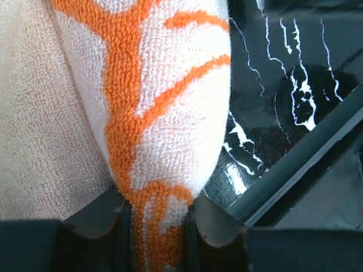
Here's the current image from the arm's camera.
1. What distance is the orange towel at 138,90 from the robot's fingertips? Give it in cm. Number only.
5.8
